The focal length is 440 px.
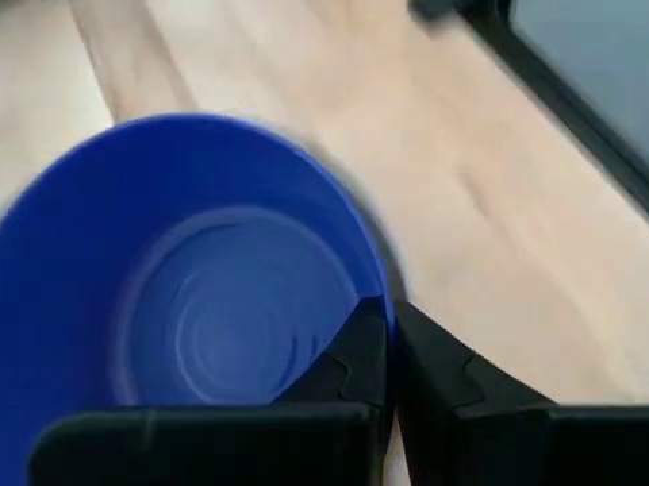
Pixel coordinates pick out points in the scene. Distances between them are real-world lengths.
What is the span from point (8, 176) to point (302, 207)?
8.17 inches

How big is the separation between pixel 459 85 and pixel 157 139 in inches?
6.59

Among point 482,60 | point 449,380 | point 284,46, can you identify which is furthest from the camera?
point 284,46

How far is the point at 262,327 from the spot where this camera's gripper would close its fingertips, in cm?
4.3

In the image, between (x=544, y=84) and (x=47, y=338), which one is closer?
(x=47, y=338)

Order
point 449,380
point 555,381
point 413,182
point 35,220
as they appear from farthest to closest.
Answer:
1. point 413,182
2. point 555,381
3. point 35,220
4. point 449,380

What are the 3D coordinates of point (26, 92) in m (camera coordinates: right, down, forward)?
(-0.183, -0.092, 0.277)

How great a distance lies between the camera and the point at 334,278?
5.15 inches

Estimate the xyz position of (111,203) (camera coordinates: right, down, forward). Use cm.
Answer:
(-6.3, -1.2, 13.3)

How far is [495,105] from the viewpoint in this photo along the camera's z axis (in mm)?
220

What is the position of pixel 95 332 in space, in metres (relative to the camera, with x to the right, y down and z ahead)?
(-0.071, 0.028, 0.139)

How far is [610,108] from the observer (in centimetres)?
20.8

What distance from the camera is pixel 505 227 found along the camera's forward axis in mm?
191

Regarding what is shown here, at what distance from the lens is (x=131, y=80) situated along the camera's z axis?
268mm

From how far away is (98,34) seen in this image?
291 mm

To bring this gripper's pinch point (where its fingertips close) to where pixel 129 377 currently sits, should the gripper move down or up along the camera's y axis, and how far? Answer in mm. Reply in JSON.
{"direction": "down", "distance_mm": 22}

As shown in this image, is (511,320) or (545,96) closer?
(511,320)

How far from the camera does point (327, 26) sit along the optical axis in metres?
0.26

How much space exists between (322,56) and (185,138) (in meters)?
0.16

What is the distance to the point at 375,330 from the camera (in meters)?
0.09

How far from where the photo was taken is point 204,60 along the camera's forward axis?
26.6 cm

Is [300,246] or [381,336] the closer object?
[381,336]

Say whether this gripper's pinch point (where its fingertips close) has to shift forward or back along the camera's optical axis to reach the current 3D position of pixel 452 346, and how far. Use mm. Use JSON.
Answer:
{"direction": "back", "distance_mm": 32}

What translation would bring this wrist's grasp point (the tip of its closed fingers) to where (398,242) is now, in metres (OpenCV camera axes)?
(0.017, -0.020, 0.087)

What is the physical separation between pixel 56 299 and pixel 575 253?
0.633 ft

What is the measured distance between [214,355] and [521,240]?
0.14 meters

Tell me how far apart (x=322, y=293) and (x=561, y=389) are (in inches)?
4.05
